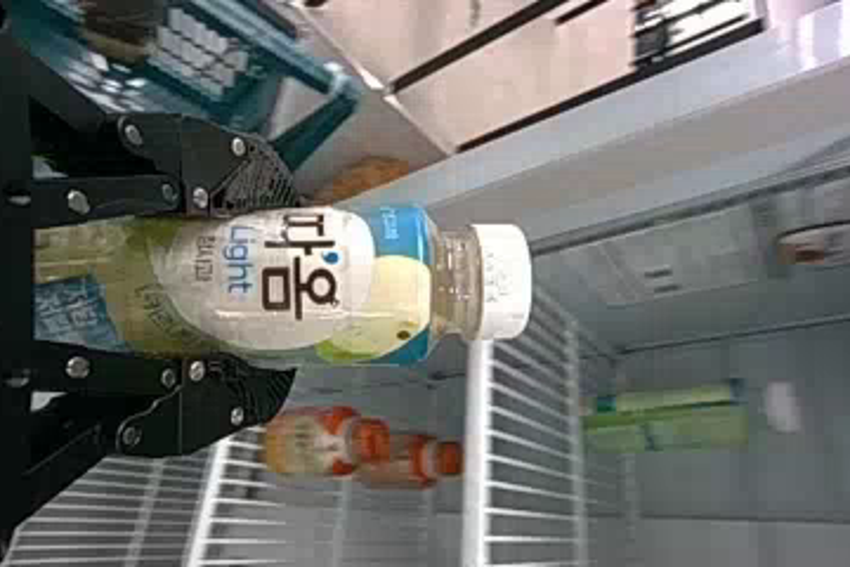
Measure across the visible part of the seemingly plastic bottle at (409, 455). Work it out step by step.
True size ≈ 6.3 cm
Edges: (409, 433), (409, 487)
Apparent size = 487 − 433 = 54 px
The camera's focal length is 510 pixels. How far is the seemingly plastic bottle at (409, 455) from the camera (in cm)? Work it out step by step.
Depth = focal length × true size ÷ apparent size = 510 × 6.3 ÷ 54 = 59.5 cm
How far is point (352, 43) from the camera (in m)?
1.200
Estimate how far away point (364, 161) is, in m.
1.521
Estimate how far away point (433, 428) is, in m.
0.767
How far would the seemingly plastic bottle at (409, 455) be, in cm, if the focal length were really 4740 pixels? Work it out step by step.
Depth = focal length × true size ÷ apparent size = 4740 × 6.3 ÷ 54 = 553.0 cm
